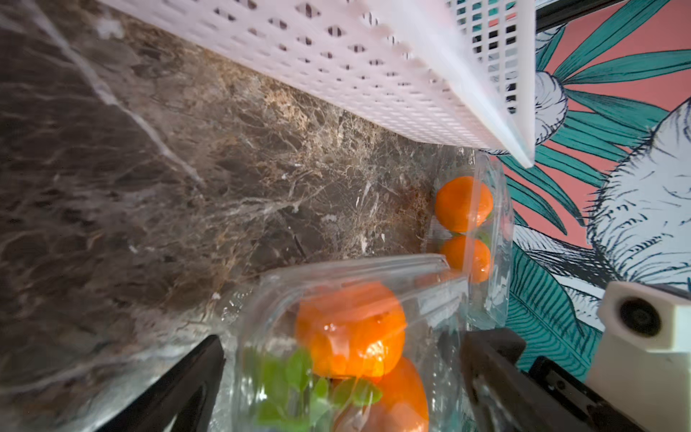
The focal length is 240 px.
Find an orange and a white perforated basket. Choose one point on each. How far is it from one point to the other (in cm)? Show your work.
Orange: pixel (454, 212), depth: about 28.0 cm
White perforated basket: pixel (382, 57), depth: about 8.9 cm
Gap in the image plane: about 13.0 cm
Depth gap = 28.0 - 8.9 = 19.1 cm
Distance = sqrt(gap in the image plane^2 + depth gap^2) = sqrt(13.0^2 + 19.1^2) = 23.1 cm
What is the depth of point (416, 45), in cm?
6.2
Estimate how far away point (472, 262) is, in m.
0.27
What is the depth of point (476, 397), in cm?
8.6
